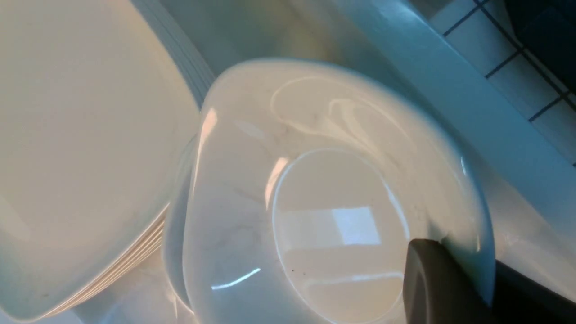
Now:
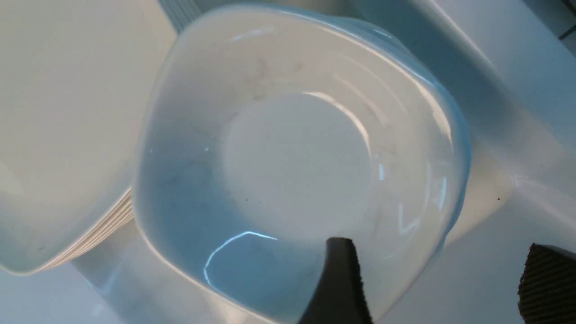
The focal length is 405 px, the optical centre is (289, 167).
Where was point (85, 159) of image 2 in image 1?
[94, 208]
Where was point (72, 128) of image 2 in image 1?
[84, 178]
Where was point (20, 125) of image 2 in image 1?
[33, 173]
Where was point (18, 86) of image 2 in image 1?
[34, 137]
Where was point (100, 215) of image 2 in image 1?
[106, 264]
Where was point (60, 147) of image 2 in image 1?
[70, 196]
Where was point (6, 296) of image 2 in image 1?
out of view
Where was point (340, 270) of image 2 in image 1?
on the gripper
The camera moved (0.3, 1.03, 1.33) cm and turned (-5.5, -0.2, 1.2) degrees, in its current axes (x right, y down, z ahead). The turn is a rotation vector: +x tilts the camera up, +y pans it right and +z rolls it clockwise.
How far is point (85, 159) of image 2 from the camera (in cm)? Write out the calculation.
Same point in image 1: (94, 208)
Lens distortion: small
Without the rotation = (94, 208) rotated by (5.5, 0.2, -1.2) degrees = (97, 173)
Disparity in y = 173 - 159 = 14 px
Pixels from centre = 173 - 167 = 6 px
Depth = (focal length × move down - pixels from centre × move ahead) / disparity = (405 × 1.03 - 6 × 1.33) / 14 = (417.15 - 7.98) / 14 = 409.17 / 14 = 29.2 cm
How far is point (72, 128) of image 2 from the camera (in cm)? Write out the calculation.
Same point in image 1: (84, 178)
Lens distortion: small
Without the rotation = (84, 178) rotated by (5.5, 0.2, -1.2) degrees = (85, 143)
Disparity in y = 143 - 128 = 15 px
Pixels from centre = 143 - 167 = -24 px
Depth = (focal length × move down - pixels from centre × move ahead) / disparity = (405 × 1.03 - (-24) × 1.33) / 15 = (417.15 - (-31.92)) / 15 = 449.07 / 15 = 29.9 cm
